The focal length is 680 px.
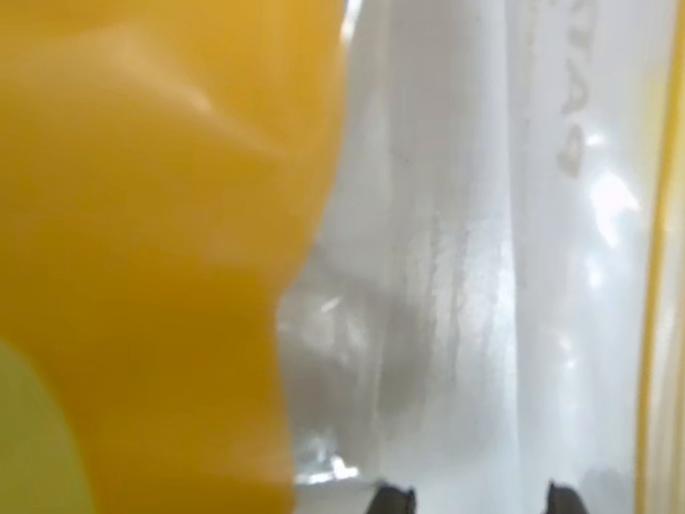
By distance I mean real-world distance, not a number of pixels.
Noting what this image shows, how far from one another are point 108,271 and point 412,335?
4.4 centimetres

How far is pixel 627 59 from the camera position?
100 millimetres

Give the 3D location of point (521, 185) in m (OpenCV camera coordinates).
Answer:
(0.029, -0.011, 0.104)

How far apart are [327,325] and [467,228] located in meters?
0.025

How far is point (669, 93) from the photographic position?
0.343 feet

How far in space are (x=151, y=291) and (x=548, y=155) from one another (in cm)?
6.0

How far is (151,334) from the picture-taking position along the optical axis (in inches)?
3.71

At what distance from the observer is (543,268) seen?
11.2cm

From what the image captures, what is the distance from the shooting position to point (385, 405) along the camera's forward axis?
111 millimetres

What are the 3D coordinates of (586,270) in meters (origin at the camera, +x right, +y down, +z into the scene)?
(0.043, 0.002, 0.115)

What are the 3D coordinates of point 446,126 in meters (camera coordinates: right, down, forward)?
(0.016, -0.018, 0.096)

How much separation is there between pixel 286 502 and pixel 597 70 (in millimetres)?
78

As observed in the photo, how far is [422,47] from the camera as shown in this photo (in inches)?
3.54

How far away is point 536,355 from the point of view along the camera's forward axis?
0.385ft

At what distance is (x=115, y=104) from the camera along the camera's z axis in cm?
8.0

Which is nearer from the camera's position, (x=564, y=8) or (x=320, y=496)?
(x=564, y=8)

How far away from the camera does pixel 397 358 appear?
0.109 metres

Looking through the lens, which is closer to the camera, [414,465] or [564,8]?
[564,8]

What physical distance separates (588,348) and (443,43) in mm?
61

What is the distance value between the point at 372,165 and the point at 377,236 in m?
0.010
